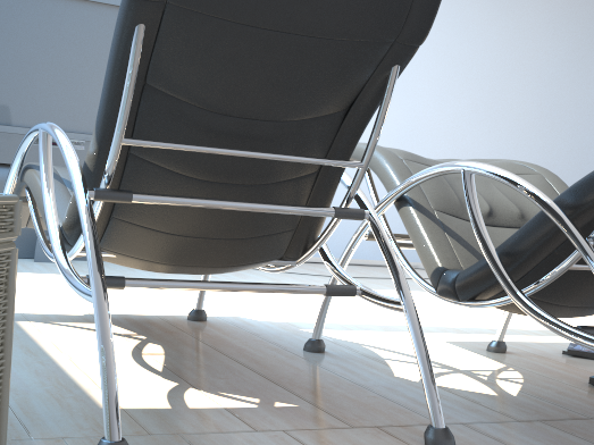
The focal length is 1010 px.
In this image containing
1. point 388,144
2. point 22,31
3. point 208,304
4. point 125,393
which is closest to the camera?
point 125,393

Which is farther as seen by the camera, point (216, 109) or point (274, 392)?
point (274, 392)

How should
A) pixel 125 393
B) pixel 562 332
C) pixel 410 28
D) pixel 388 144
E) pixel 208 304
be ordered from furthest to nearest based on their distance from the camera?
1. pixel 388 144
2. pixel 208 304
3. pixel 125 393
4. pixel 410 28
5. pixel 562 332

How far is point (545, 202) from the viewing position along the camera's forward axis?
232 centimetres

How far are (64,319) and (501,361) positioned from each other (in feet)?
5.11

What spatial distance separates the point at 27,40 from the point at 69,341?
8.77 feet

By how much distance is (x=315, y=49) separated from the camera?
234cm

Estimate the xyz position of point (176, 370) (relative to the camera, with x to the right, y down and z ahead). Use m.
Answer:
(-0.34, 0.43, 2.90)

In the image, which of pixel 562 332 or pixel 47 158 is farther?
pixel 47 158

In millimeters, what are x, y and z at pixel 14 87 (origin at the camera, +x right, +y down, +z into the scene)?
(-1478, -702, 5414)

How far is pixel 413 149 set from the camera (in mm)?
7016

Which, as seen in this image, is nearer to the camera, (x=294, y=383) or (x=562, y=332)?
(x=562, y=332)

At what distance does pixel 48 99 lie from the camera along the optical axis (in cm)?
550

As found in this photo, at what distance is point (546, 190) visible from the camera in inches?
130

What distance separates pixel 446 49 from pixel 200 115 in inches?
193

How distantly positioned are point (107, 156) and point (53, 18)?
10.7ft

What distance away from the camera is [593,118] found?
766 cm

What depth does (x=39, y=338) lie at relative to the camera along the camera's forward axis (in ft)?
10.5

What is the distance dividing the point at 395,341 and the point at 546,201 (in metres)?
1.55

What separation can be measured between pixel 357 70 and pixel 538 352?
1.78 metres

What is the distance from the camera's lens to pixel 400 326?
4.17 m

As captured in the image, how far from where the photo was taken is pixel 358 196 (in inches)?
107

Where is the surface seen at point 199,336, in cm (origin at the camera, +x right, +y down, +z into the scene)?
(-34, 40, 350)
